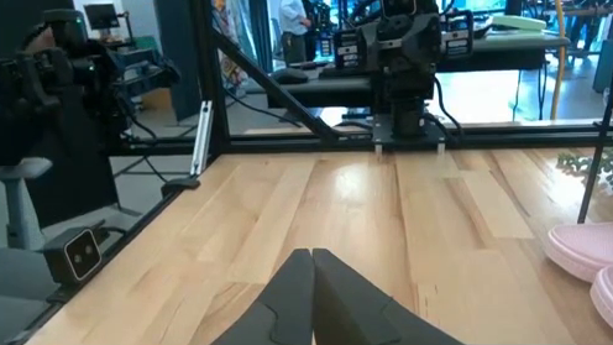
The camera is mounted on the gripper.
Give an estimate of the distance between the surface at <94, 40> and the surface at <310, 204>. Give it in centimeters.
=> 53.0
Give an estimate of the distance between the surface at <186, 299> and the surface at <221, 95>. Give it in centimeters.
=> 47.9
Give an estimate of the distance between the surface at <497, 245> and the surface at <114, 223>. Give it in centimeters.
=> 45.7
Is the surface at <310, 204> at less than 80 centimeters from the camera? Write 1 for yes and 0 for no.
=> 1
